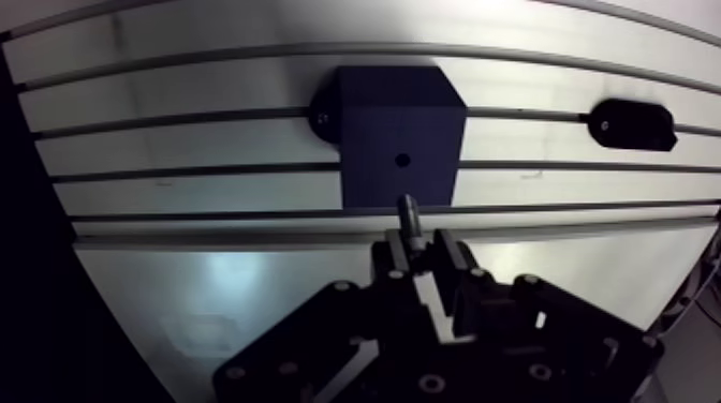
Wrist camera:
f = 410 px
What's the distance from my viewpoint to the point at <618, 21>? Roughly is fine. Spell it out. twenty-five centimetres
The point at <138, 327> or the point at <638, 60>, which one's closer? the point at <638, 60>
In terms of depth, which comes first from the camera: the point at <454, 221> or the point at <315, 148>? the point at <315, 148>
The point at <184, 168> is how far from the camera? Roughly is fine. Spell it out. thirty-four centimetres
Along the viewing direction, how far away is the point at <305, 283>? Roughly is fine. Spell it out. forty-one centimetres
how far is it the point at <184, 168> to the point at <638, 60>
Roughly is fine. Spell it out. forty-one centimetres
